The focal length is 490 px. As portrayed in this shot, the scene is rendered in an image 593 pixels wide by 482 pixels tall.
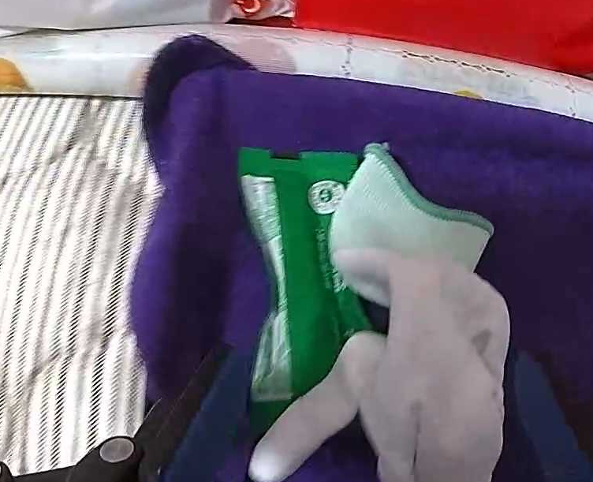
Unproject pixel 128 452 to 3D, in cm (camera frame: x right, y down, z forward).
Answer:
(-3.1, 3.7, 7.8)

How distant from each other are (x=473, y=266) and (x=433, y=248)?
2.2 centimetres

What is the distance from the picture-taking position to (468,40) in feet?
0.870

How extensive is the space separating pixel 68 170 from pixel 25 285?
0.200ft

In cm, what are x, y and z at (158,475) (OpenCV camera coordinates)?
(-2.5, 3.9, 7.3)

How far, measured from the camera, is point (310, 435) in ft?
0.511

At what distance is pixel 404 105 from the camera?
0.213 m

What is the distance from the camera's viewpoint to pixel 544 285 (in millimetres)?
203

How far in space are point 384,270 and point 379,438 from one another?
0.182 feet

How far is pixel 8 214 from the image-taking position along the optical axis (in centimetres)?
20.9

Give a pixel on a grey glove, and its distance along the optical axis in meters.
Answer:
(438, 373), 0.135 meters

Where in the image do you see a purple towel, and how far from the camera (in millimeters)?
(586, 230), 215 millimeters

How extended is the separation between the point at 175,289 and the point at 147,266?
0.043 feet

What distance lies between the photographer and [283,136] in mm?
215

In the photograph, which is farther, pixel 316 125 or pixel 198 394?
pixel 316 125

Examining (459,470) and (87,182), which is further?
(87,182)

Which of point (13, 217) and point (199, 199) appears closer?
point (199, 199)

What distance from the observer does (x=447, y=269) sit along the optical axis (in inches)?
6.18

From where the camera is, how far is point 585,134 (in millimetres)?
215
